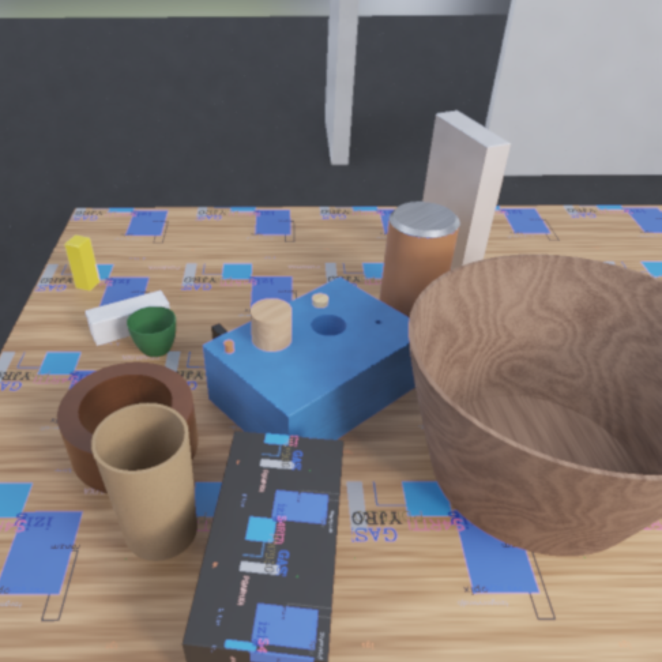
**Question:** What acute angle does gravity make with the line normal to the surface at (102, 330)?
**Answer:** 90°.

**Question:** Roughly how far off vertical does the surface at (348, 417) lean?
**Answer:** 0°.

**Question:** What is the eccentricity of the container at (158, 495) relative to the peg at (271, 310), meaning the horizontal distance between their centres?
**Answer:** 0.172 m.

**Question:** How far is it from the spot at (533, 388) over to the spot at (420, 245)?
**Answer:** 0.167 m.

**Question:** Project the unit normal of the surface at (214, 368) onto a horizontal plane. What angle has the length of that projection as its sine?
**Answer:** 90°.

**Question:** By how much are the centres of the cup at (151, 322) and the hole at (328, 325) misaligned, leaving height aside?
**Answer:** 0.177 m.

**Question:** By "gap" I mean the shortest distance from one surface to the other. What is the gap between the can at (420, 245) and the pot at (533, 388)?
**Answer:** 0.068 m.

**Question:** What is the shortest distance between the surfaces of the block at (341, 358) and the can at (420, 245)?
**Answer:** 0.036 m.

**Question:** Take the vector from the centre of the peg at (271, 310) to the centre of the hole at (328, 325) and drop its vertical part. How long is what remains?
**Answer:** 0.054 m.

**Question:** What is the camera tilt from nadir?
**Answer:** 53°.

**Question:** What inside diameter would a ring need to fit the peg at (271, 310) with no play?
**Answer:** 0.035 m.

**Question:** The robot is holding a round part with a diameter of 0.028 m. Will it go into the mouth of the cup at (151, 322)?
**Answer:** Yes.

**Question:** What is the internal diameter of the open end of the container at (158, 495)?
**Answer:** 0.058 m.

